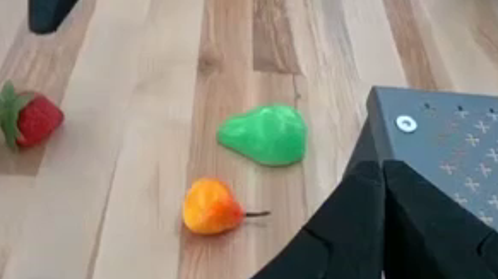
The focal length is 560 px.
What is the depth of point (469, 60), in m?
0.524
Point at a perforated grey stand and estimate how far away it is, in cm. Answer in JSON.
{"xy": [493, 148], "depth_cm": 23.7}
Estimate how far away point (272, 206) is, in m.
0.353
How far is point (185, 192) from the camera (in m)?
0.346
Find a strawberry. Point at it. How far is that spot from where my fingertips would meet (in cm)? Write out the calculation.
Where the fingertips would meet: pixel (383, 184), depth ≈ 10.9 cm
Strawberry: pixel (23, 112), depth ≈ 33.2 cm
Forward = object depth - fingertip depth = 33.2 - 10.9 = 22.3 cm
Right of the fingertips ≈ -19.4 cm
Down from the fingertips ≈ -0.5 cm
Straight-line distance = sqrt(forward^2 + right^2 + down^2) = sqrt(22.3^2 + (-19.4)^2 + (-0.5)^2) = 29.6 cm
